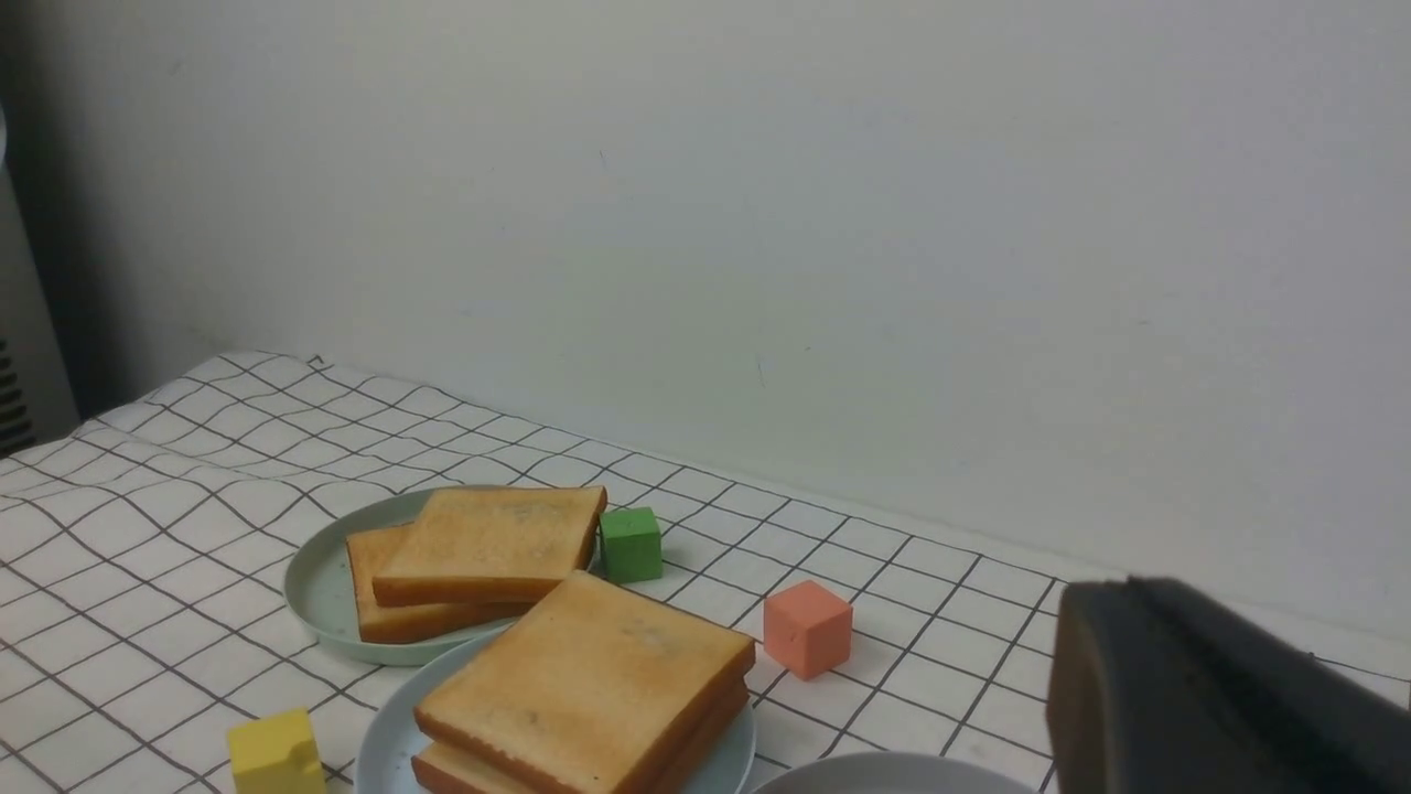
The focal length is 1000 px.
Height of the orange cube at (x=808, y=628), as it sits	3.6 cm
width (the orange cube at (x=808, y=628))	4.8 cm
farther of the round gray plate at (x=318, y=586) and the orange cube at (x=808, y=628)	The round gray plate
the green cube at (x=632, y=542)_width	3.6 cm
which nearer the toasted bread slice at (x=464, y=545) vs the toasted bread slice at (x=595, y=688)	The toasted bread slice at (x=595, y=688)
